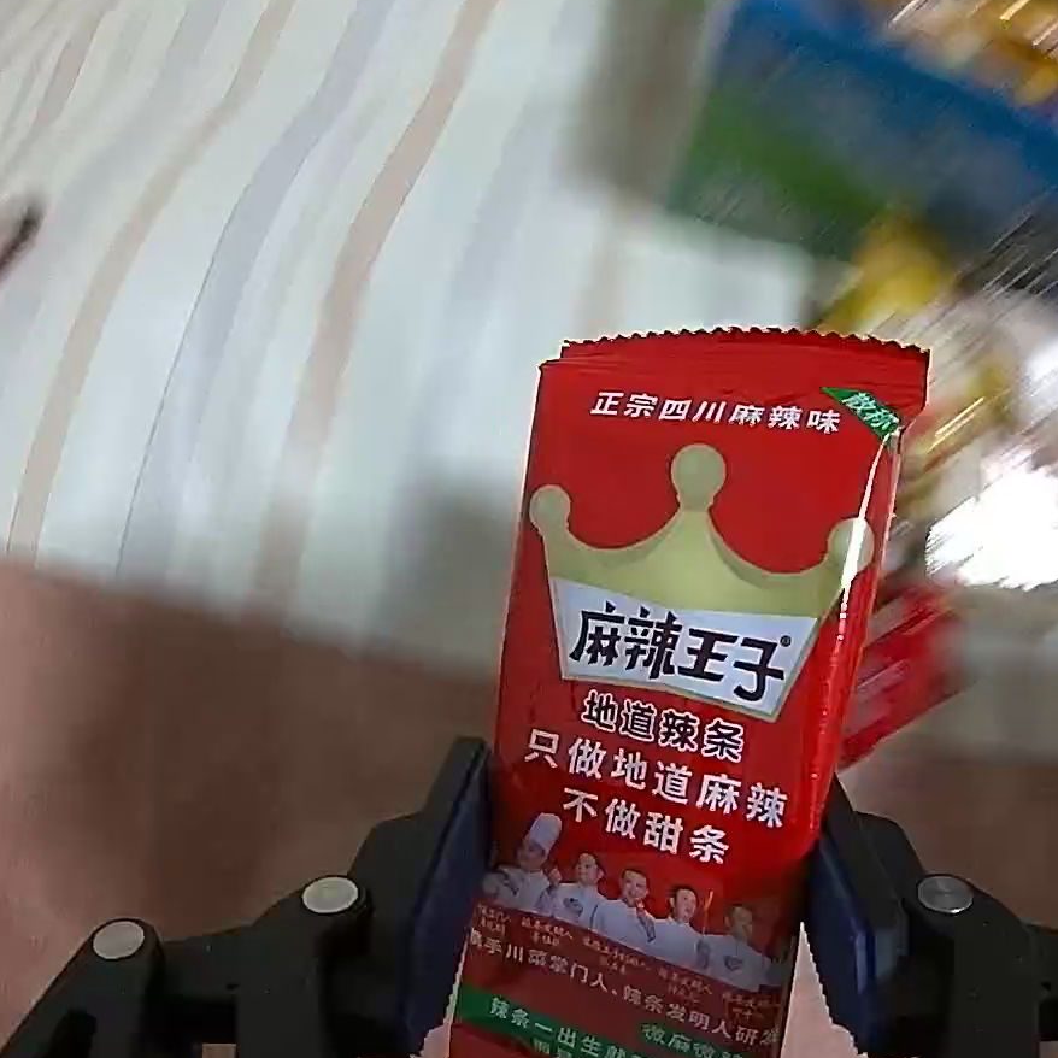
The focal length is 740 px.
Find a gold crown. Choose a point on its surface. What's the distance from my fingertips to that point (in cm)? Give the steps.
Where the fingertips would meet: at (626, 740), depth ≈ 13.1 cm
Gold crown: at (695, 554), depth ≈ 9.5 cm
Forward = object depth - fingertip depth = 9.5 - 13.1 = -3.6 cm
Right of the fingertips ≈ 0.9 cm
Down from the fingertips ≈ -3.4 cm
Distance = sqrt(forward^2 + right^2 + down^2) = sqrt((-3.6)^2 + 0.9^2 + (-3.4)^2) = 5.0 cm
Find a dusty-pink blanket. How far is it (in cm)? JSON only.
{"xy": [25, 766], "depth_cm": 18.4}
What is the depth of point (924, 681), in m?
0.230
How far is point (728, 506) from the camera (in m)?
0.094
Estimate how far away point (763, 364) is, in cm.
9.5
